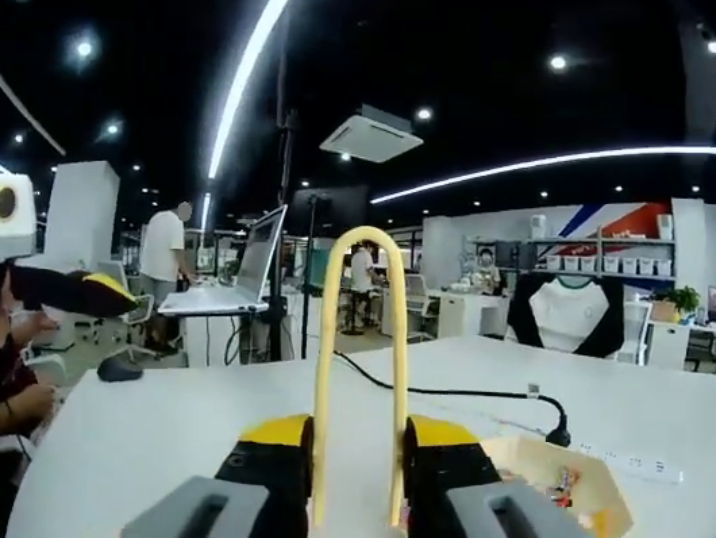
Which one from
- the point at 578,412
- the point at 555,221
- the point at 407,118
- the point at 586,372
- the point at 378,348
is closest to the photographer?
the point at 578,412

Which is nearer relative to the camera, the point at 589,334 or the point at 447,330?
the point at 589,334

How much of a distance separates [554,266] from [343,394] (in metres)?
4.94

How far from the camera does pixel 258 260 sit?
28.20 inches

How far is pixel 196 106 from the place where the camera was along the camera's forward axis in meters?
2.51

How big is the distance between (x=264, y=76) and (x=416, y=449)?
312.2 cm

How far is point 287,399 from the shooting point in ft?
1.34

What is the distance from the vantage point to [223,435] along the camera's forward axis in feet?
0.90

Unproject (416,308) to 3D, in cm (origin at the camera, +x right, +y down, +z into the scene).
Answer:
(80.1, 53.8, 378.6)

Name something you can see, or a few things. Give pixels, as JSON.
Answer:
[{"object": "tray", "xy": [565, 492]}, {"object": "socket strip", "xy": [632, 465]}]

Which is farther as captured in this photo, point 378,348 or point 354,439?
point 378,348

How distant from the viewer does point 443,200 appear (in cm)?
555.0

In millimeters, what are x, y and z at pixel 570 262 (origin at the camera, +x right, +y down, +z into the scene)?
(3537, -170, 3764)

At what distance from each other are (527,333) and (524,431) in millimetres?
697

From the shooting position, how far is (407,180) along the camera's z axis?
4802mm

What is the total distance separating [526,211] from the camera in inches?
187.63

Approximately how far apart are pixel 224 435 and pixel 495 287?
460.4cm

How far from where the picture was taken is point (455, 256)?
568.9 cm
